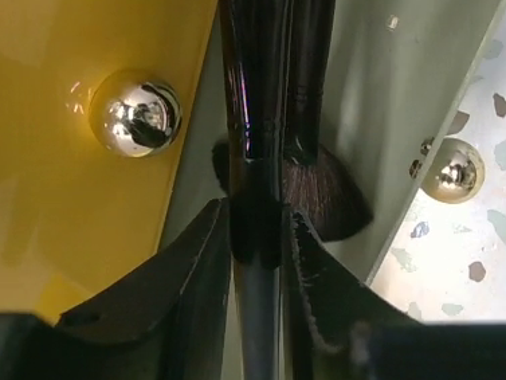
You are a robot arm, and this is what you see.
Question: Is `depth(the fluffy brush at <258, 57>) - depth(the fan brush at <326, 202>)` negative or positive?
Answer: negative

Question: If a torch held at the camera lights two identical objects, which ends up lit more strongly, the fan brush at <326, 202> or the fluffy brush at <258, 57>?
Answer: the fluffy brush

